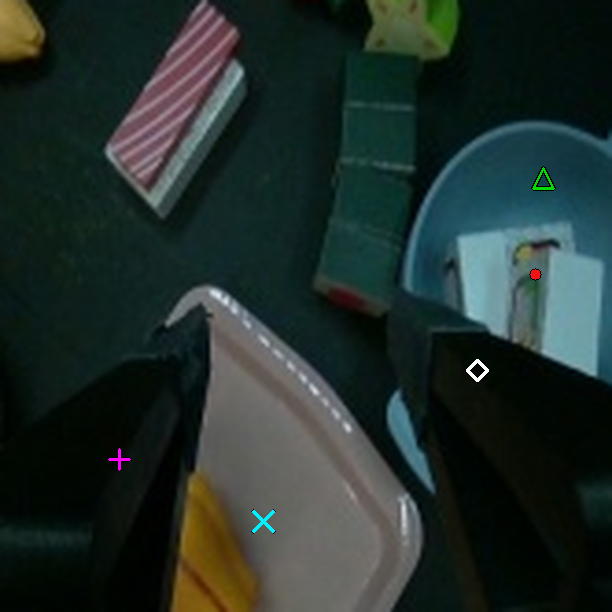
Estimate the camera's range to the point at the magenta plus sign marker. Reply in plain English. About 8 centimetres.
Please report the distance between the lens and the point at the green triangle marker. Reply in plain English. The camera is 28 centimetres from the point at the green triangle marker.
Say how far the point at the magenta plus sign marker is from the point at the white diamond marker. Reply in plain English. approx 6 centimetres
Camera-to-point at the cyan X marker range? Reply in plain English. Estimated at 30 centimetres.
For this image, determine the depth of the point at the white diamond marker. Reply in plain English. 10 centimetres, roughly.
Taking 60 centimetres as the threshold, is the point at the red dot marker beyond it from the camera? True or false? False
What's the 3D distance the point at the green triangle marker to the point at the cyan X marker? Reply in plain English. I get 19 centimetres.
